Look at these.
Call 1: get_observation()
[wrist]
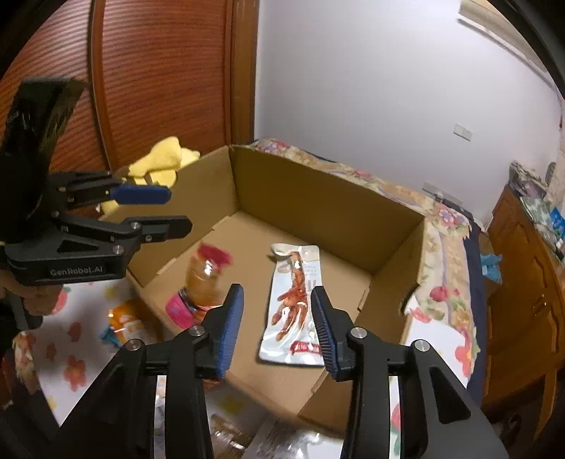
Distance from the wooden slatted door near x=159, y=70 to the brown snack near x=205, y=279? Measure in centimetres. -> ~89.4 cm
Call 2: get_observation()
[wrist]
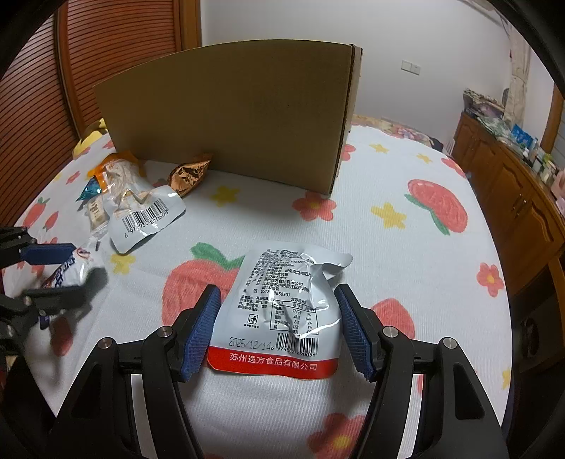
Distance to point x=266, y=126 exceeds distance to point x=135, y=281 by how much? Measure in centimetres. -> ~2.1 cm
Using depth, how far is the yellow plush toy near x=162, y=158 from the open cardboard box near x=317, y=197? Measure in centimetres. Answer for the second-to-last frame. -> ~55.8 cm
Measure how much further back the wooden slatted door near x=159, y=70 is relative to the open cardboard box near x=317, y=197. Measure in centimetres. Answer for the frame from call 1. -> ~31.6 cm
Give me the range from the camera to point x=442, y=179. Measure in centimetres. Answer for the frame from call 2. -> ~20.5 cm
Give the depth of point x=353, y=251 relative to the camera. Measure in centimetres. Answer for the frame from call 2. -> ~14.2 cm
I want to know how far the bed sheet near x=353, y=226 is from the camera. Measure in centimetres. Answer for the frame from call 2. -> ~15.7 cm
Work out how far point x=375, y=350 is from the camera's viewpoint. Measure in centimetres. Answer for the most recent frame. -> ~6.5 cm
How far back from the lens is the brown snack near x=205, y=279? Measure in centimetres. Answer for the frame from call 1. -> ~23.8 cm
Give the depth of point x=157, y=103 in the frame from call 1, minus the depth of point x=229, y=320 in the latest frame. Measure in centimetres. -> 58.4 cm
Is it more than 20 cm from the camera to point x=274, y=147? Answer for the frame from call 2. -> no
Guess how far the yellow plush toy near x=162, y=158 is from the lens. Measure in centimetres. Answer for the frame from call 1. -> ~60.0 cm
